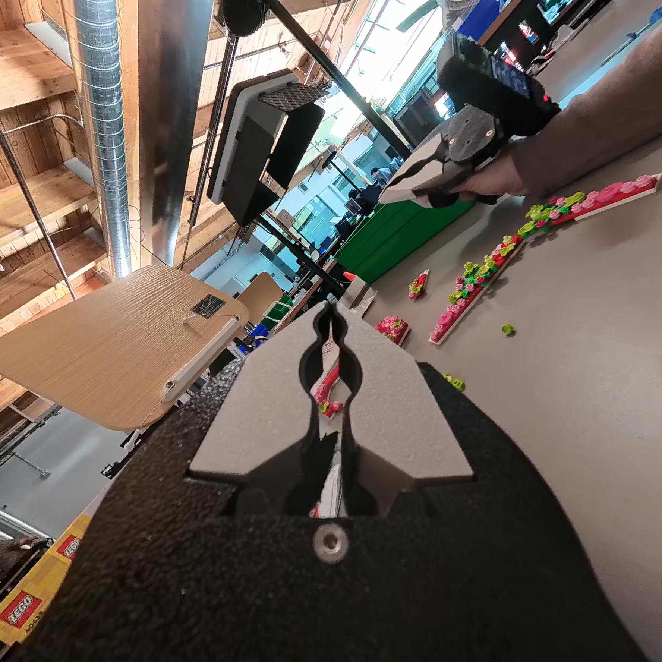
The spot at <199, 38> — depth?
203.2 cm
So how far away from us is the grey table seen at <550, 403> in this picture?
15.4 cm
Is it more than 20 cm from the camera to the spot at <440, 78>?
yes
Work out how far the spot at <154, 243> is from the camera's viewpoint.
436.0 cm
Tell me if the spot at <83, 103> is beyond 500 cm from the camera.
no
